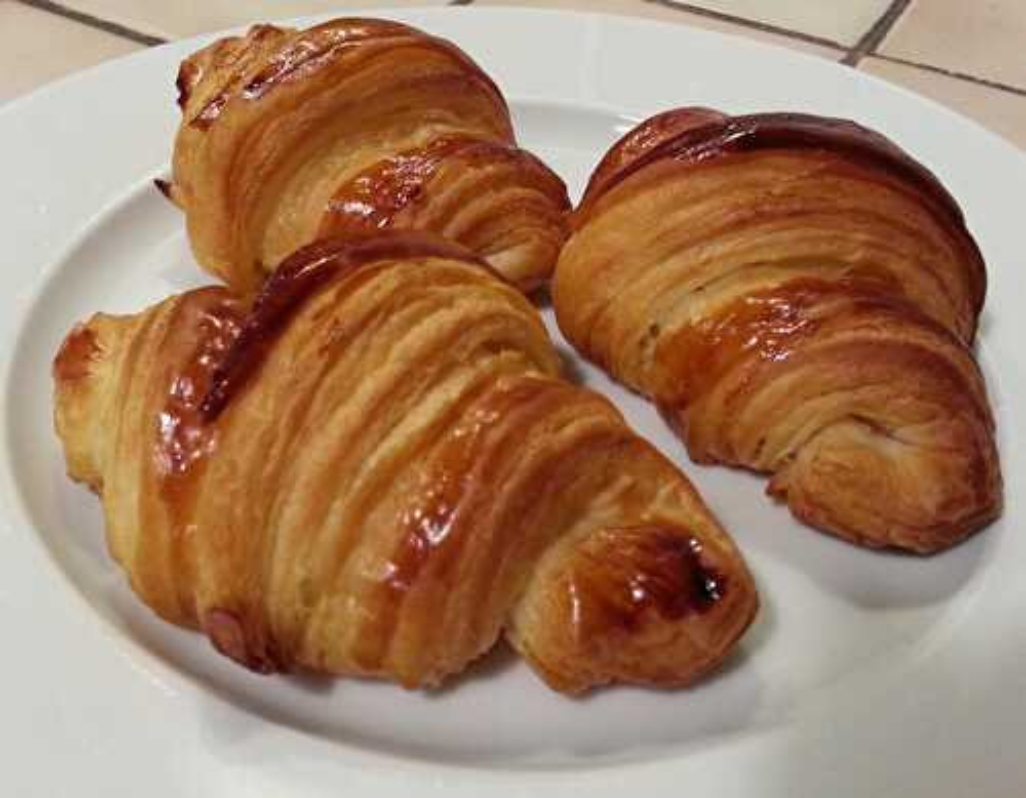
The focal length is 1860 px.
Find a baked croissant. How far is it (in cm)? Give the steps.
Position in the image: (392, 479)
Edges: (54, 368), (756, 602)
Span in the image = √((756 − 54)² + (602 − 368)²) = 740 px
Physical span ≈ 13.0 cm
Distance = focal length × physical span ÷ span in the image = 1860 × 13.0 ÷ 740 = 32.7 cm
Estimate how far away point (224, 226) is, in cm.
39.6
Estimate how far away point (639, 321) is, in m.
0.378
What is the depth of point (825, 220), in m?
0.361
